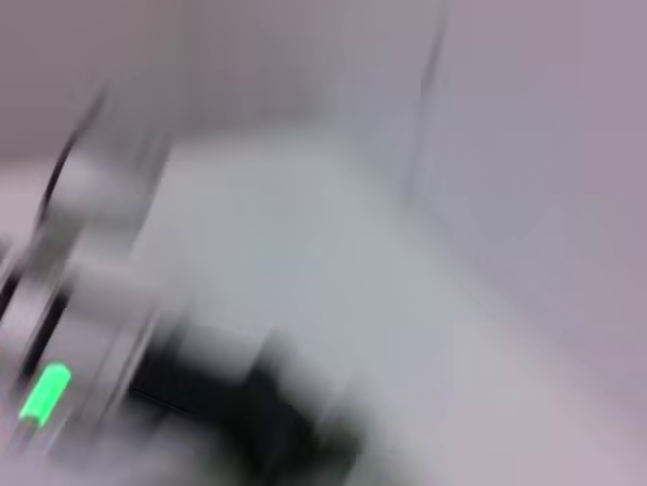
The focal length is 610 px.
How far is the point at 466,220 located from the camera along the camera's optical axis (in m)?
0.574

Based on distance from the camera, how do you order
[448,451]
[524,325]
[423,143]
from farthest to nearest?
[423,143], [524,325], [448,451]

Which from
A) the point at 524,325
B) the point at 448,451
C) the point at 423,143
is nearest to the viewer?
the point at 448,451

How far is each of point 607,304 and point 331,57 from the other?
394 mm

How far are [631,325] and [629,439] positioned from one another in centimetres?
8.8

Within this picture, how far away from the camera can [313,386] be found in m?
0.419

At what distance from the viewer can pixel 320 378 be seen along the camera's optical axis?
42.5 cm

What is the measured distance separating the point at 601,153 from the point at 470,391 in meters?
0.200

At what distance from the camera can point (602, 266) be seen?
469 millimetres

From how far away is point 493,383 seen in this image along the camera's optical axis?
0.433 metres

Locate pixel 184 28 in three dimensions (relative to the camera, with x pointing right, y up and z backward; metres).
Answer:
(-0.185, 0.274, -0.784)

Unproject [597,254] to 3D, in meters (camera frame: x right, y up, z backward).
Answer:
(0.204, -0.008, -0.470)

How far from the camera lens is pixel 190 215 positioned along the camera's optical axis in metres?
0.576

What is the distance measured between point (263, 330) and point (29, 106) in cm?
46.9

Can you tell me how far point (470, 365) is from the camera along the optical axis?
0.446m

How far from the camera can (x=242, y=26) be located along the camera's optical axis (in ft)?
2.537

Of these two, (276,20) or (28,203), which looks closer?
(28,203)

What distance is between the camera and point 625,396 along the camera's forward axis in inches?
17.14

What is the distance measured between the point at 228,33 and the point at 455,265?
0.447 metres

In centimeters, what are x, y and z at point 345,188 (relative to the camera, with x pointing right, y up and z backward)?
(1.5, 5.7, -63.1)

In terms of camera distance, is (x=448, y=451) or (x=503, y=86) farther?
(x=503, y=86)

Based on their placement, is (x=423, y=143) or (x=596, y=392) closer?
(x=596, y=392)

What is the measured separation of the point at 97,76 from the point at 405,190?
412mm
